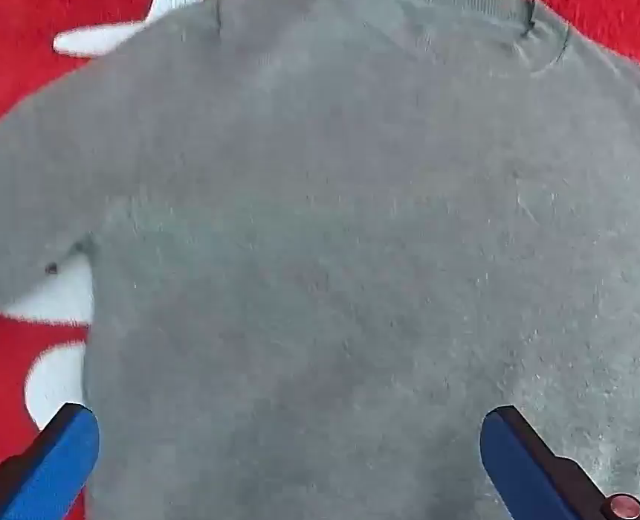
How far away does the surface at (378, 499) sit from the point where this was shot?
16.2 centimeters

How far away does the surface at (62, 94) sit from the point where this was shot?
24.1 centimeters

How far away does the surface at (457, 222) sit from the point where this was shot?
20.2 centimeters

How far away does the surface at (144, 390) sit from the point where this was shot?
18.1 centimeters

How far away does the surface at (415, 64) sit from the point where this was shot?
23.2 centimeters

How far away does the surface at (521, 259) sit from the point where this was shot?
19.5 centimeters

